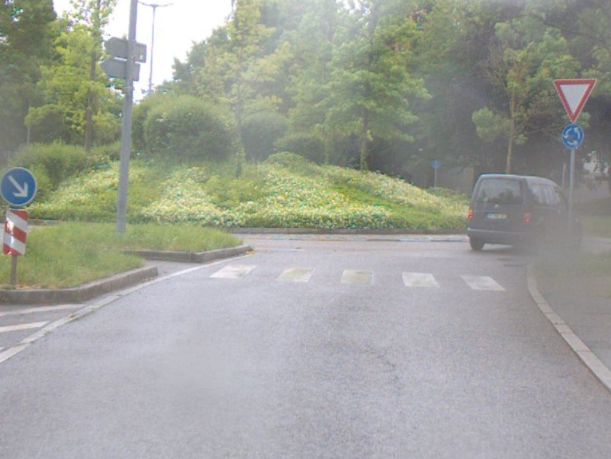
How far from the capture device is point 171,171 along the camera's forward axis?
40.7 metres

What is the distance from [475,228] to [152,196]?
10.9 m

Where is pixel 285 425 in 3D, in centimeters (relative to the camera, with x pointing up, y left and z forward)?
(-124, 13, 861)

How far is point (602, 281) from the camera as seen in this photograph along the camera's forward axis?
22368 millimetres

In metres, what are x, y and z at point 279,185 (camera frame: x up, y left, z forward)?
(1.24, 0.79, 38.61)

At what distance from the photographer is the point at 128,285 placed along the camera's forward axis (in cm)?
1515

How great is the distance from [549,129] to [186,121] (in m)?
22.8

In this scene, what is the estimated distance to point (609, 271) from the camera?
933 inches

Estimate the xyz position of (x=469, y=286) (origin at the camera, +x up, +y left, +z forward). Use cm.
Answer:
(-86, -256, 2031)

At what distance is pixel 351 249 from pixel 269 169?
434 inches

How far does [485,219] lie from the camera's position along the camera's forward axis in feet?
101

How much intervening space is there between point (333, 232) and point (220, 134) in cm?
726

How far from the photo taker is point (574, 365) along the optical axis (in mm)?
12058

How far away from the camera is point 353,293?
18.2 meters

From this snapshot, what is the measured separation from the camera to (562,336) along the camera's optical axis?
14172mm

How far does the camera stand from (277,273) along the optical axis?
844 inches
